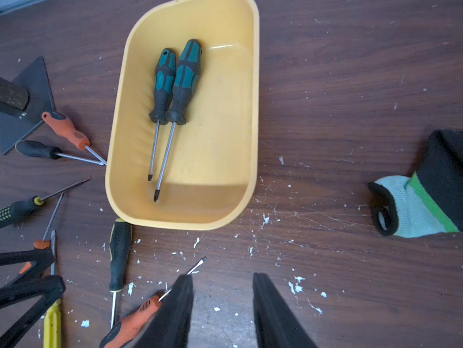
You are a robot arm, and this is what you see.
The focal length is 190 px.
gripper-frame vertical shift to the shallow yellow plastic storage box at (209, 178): 2.8 cm down.
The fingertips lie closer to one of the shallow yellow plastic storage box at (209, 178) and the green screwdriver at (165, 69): the shallow yellow plastic storage box.
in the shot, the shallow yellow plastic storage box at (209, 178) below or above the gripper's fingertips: Above.
